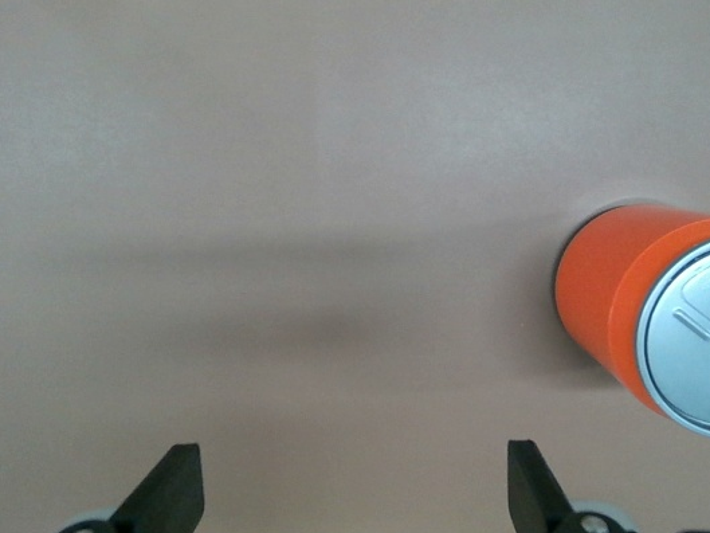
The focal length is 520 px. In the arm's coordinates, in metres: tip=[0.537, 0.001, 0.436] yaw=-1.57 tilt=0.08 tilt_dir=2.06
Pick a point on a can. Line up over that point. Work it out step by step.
Can: pixel (691, 304)
Spot straight below the gripper: (402, 253)
Offset right in the picture: about 0.227 m
Offset up in the picture: about -0.012 m
Picture right, in the arm's axes = (cos(yaw), sin(yaw)) = (cos(-1.57), sin(-1.57)) = (0.001, -1.000)
Picture up, in the arm's axes = (-sin(yaw), cos(yaw)) = (1.000, 0.001)
Move = offset right * picture right + offset up * picture up = 0.227 * (0.001, -1.000) + (-0.012) * (1.000, 0.001) = (-0.012, -0.227) m
New position = tip + move = (0.537, 0.001) + (-0.012, -0.227) = (0.525, -0.226) m
Distance to move = sqrt((-0.012)^2 + (-0.227)^2) = 0.227 m
Already lined up (within 0.02 m)? 0.227 >= 0.02, so no
